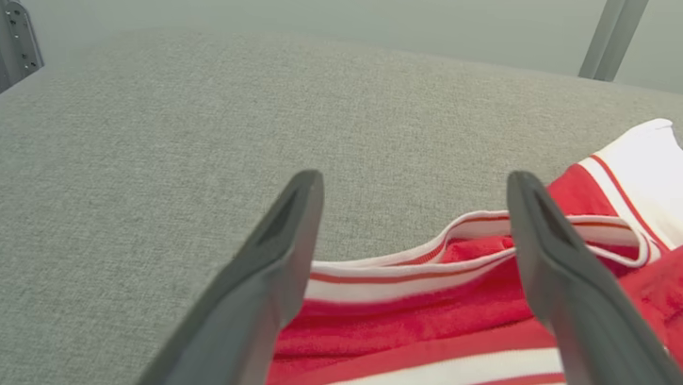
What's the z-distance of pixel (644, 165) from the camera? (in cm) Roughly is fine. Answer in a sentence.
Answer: Pixel (644, 165) appears at a camera distance of 26 cm.
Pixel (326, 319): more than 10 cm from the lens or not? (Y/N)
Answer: Y
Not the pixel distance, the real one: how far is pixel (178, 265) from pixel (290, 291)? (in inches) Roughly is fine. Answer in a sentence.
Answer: From pixel (178, 265) to pixel (290, 291) it is 6 in.
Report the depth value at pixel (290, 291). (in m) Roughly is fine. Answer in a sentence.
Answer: The camera sees pixel (290, 291) at a depth of 0.09 m.
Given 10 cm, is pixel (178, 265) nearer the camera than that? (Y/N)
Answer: N
